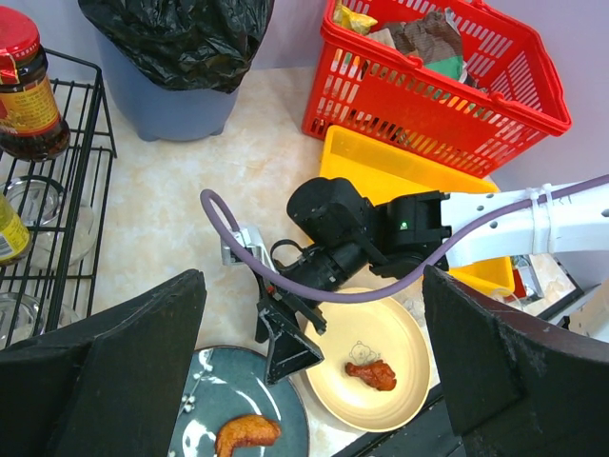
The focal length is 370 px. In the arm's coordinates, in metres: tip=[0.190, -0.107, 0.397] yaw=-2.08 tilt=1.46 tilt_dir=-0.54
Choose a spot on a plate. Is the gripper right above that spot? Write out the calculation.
Plate: pixel (225, 389)
Going straight down, the gripper lands at: (219, 408)
Offset right in the picture: about 0.004 m
Offset up in the picture: about 0.020 m
Picture right, in the arm's axes = (cos(yaw), sin(yaw)) = (cos(-2.08), sin(-2.08)) = (-0.487, -0.873)
Picture up, in the arm's axes = (-sin(yaw), cos(yaw)) = (0.873, -0.487)
Move = offset right * picture right + offset up * picture up = 0.004 * (-0.487, -0.873) + 0.020 * (0.873, -0.487) = (0.016, -0.013) m
Target = tip + move = (0.190, -0.107) + (0.016, -0.013) = (0.206, -0.120) m
Length of the move = sqrt(0.016^2 + (-0.013)^2) = 0.021 m
Lined up (within 0.02 m)? 0.021 >= 0.02, so no
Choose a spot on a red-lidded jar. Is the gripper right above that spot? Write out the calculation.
Red-lidded jar: pixel (34, 133)
Going straight down, the gripper lands at: (219, 408)
Offset right in the picture: about -0.227 m
Offset up in the picture: about 0.207 m
Picture right, in the arm's axes = (cos(yaw), sin(yaw)) = (cos(-2.08), sin(-2.08)) = (-0.487, -0.873)
Picture up, in the arm's axes = (-sin(yaw), cos(yaw)) = (0.873, -0.487)
Move = offset right * picture right + offset up * picture up = -0.227 * (-0.487, -0.873) + 0.207 * (0.873, -0.487) = (0.291, 0.097) m
Target = tip + move = (0.190, -0.107) + (0.291, 0.097) = (0.481, -0.010) m
Length of the move = sqrt(0.291^2 + 0.097^2) = 0.307 m
Lined up (within 0.02 m)? 0.307 >= 0.02, so no
